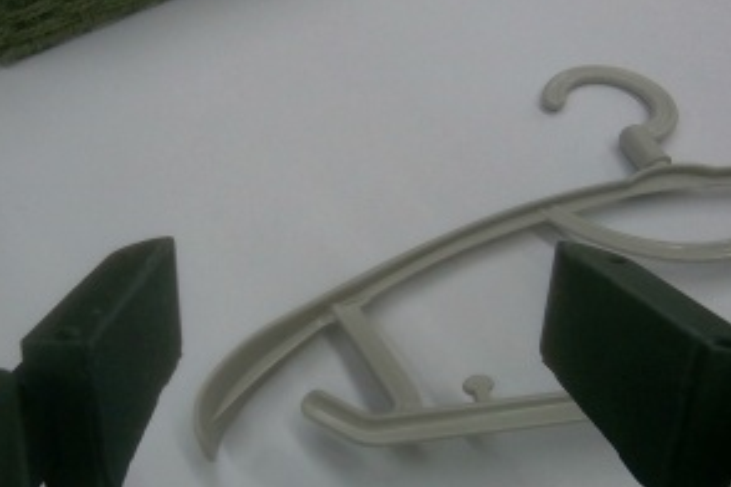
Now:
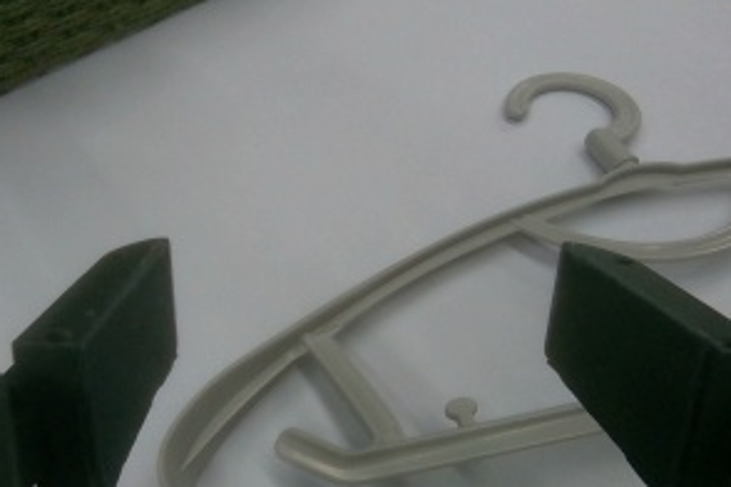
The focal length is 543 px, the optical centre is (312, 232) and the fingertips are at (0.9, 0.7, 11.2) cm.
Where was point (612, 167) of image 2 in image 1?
[645, 165]
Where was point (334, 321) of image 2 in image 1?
[362, 294]
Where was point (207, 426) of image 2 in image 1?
[238, 382]
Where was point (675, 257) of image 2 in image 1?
[697, 258]
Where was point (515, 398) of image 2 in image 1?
[531, 379]
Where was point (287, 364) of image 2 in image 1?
[315, 330]
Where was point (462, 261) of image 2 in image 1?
[487, 246]
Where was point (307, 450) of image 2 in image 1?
[331, 411]
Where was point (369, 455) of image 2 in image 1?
[388, 421]
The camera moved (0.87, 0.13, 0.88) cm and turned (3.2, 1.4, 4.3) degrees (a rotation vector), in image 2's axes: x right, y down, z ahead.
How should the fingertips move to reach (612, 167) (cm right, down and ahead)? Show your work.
Same point in image 1: (645, 165)
Lens distortion: small
Without the rotation = (645, 165) rotated by (-3.2, -1.4, -4.3) degrees = (620, 173)
Shift in x = 620 − 612 = 8 px, too small to triangulate
Estimated depth ≈ 24.7 cm
Right of the camera ≈ 13.8 cm
Down from the camera ≈ -3.0 cm
Offset = (right, down, depth) − fingertips = (13.8, -3.0, 24.7) − (0.9, 0.7, 11.2) = (12.9, -3.7, 13.5) cm
Between the fingers? no
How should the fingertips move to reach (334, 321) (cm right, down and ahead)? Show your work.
Same point in image 1: (362, 294)
Lens distortion: small
Without the rotation = (362, 294) rotated by (-3.2, -1.4, -4.3) degrees = (355, 321)
Shift in x = 355 − 334 = 21 px
Pixels from centre = 355 − 312 = 43 px
Depth = (focal length × move right − pixels from centre × move ahead) ÷ shift = (543 × 0.87 − 43 × 0.88) ÷ 21 = (472.41 − 37.84) ÷ 21 = 434.57 ÷ 21 = 20.7 cm
Right of the camera = (x − centre x) × depth ÷ focal length = (334 − 312) × 20.7 ÷ 543 = 0.8 cm
Down from the camera = (y − centre y) × depth ÷ focal length = (321 − 232) × 20.7 ÷ 543 = 3.4 cm
Offset = (right, down, depth) − fingertips = (0.8, 3.4, 20.7) − (0.9, 0.7, 11.2) = (-0.1, 2.7, 9.5) cm
Between the fingers? no
